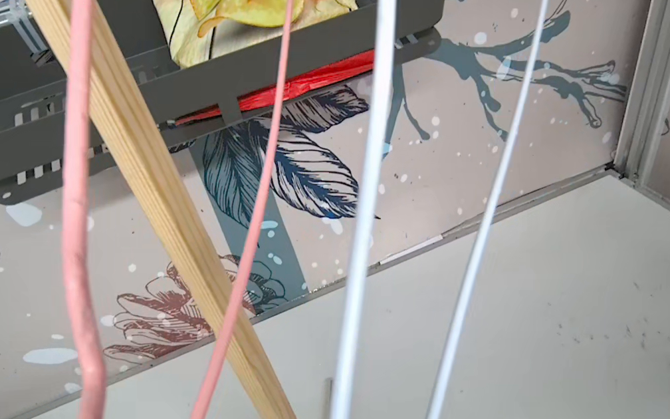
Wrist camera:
What depth would a depth sensor at the camera report for the spot at pixel (98, 102), in cm?
=> 17.7 centimetres
What's the camera depth reading for the spot at pixel (264, 31), in cm?
=> 35.6 centimetres
Range to the spot at pixel (411, 227), in cm?
=> 72.5 centimetres
Compare the spot at pixel (395, 308) with the spot at pixel (195, 56): which one is closer to the camera?
=> the spot at pixel (195, 56)
The spot at pixel (98, 102) to the spot at pixel (256, 264), how far, in cm?
=> 49.5 centimetres
How far is the spot at pixel (264, 31) located from the spot at pixel (411, 227), in cm?
=> 43.6 centimetres
How far from the camera would you say the spot at pixel (669, 182) is, in cm?
=> 73.5 centimetres
